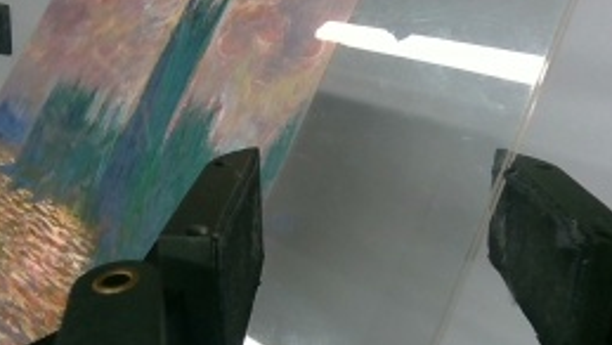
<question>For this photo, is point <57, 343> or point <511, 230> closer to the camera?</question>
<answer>point <57, 343></answer>
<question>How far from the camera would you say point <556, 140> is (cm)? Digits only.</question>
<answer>17.2</answer>
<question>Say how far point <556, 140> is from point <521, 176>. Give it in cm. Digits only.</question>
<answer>9.1</answer>
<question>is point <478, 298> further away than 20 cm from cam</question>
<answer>no</answer>
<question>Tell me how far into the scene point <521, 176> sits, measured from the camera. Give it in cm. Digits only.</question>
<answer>9.5</answer>
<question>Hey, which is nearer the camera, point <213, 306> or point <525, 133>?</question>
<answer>point <213, 306></answer>
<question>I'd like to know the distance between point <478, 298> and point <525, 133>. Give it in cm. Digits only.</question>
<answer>6.1</answer>
